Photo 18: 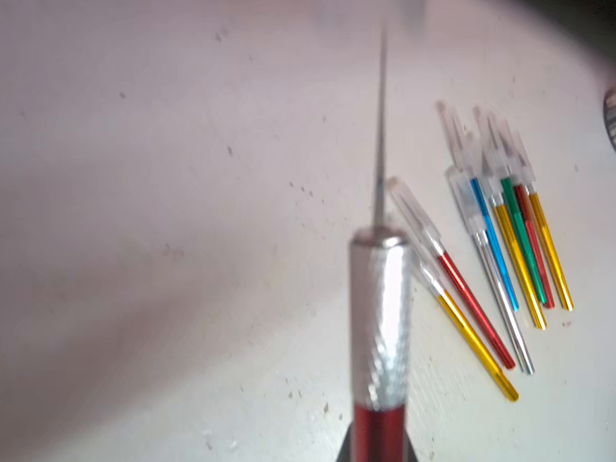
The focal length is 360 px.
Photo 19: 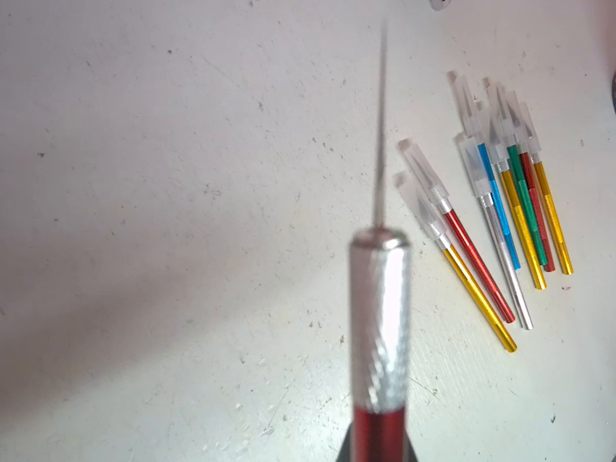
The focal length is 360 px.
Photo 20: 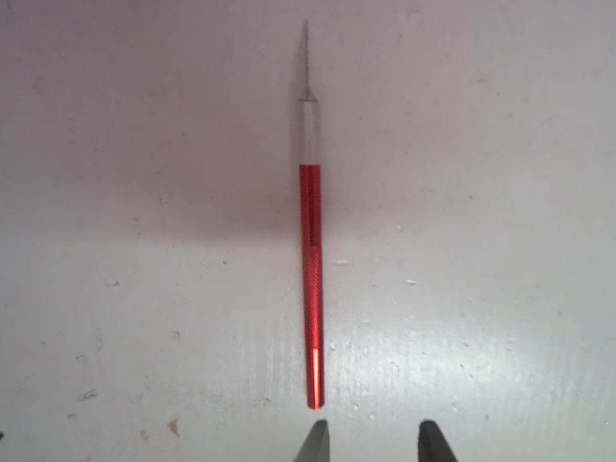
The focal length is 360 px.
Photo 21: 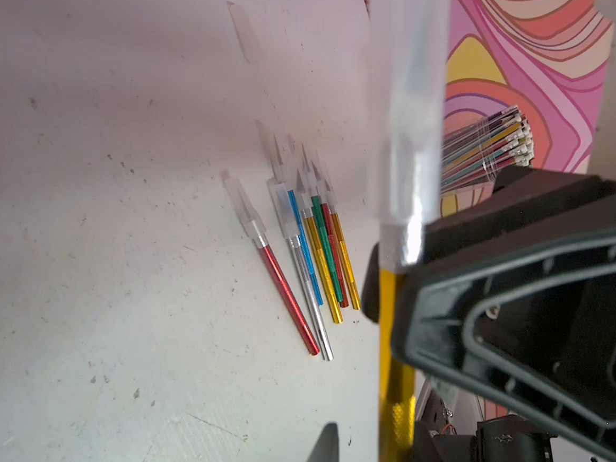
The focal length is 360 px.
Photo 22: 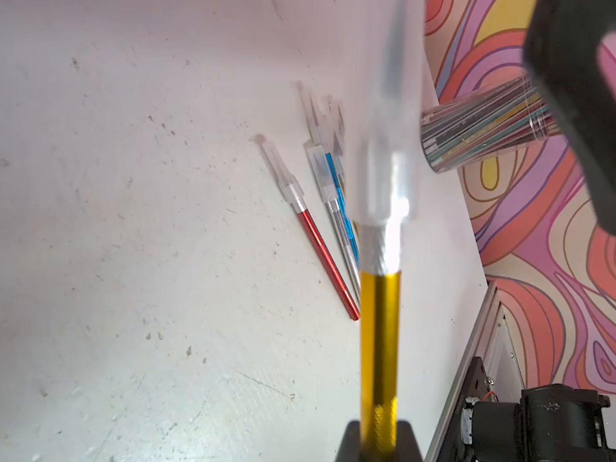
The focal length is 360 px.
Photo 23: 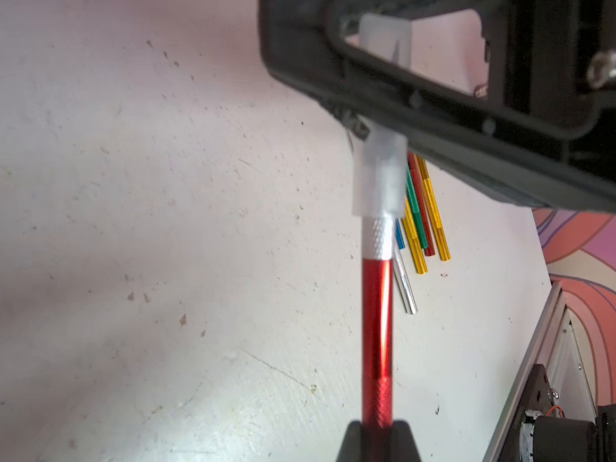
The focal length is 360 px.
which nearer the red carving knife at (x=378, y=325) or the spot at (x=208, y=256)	red carving knife at (x=378, y=325)
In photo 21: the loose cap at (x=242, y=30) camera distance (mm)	301
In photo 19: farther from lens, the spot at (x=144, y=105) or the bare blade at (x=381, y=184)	bare blade at (x=381, y=184)
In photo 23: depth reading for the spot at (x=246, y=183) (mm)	181
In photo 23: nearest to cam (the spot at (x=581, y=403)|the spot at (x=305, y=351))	spot at (x=305, y=351)
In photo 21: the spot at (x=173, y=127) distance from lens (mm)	229
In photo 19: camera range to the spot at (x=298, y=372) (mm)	188
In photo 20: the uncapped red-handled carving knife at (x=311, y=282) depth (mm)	140
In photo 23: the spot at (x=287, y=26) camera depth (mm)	73
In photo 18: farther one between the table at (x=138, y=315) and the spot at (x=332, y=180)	spot at (x=332, y=180)
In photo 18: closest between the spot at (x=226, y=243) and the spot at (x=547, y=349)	spot at (x=226, y=243)
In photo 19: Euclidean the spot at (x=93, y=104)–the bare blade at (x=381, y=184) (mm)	146
